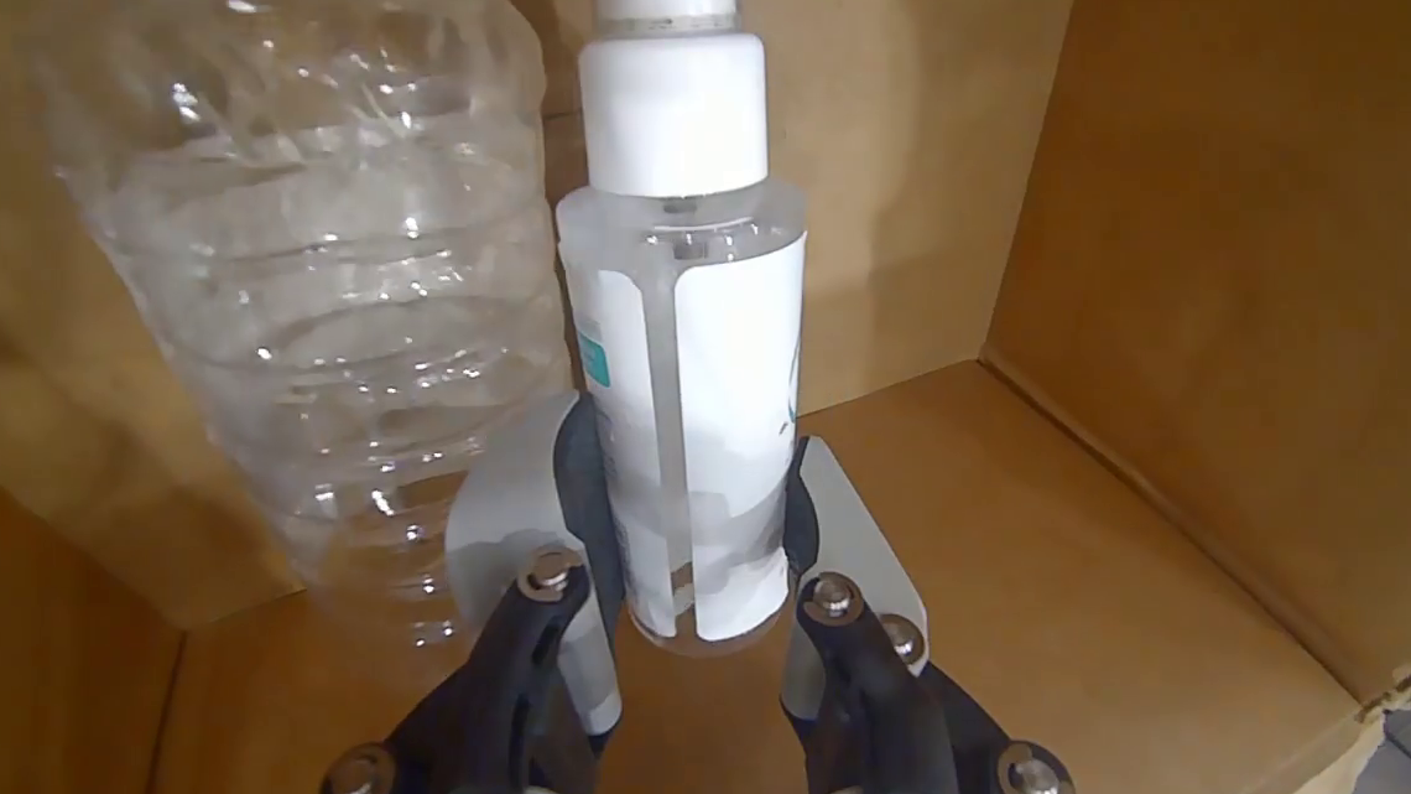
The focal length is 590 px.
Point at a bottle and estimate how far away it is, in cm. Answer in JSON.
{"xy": [682, 245], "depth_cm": 8.4}
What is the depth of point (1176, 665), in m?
0.14
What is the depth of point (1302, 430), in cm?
12.2
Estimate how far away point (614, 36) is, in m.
0.08
